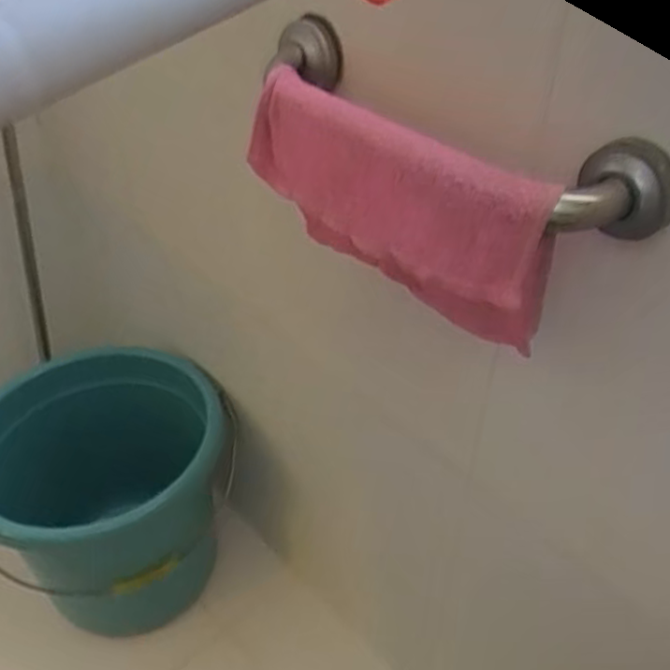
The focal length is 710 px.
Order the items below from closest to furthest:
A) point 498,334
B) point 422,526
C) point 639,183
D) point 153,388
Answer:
1. point 639,183
2. point 498,334
3. point 422,526
4. point 153,388

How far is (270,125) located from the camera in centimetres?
51.5

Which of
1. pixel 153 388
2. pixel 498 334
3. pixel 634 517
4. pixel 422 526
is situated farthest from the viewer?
pixel 153 388

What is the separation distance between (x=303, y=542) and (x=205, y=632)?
230mm

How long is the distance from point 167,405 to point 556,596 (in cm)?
58.7

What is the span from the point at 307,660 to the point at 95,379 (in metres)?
0.530

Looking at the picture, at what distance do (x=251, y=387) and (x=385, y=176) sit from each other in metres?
0.587

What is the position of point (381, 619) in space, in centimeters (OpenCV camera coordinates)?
(6.7, 41.2, 102.2)

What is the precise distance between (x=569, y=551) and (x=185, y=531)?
47.8cm

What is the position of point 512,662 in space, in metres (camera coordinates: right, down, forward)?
(0.229, 0.423, 0.914)

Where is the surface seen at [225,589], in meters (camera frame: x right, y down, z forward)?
(-0.172, 0.400, 1.113)

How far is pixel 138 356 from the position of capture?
1.068 metres

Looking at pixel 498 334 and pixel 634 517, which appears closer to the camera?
pixel 498 334

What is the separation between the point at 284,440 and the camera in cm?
100.0

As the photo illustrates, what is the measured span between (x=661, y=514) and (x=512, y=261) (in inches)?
17.83

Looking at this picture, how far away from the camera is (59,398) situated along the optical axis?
105.8cm

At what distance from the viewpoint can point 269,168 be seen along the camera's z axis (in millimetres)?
534

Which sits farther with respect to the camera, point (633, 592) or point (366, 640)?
point (366, 640)

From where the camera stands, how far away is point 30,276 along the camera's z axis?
1.196 m

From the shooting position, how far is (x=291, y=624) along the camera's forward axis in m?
1.078

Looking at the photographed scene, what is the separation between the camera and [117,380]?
3.511ft

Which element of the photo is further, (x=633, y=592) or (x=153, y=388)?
(x=153, y=388)

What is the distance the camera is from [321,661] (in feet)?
3.455
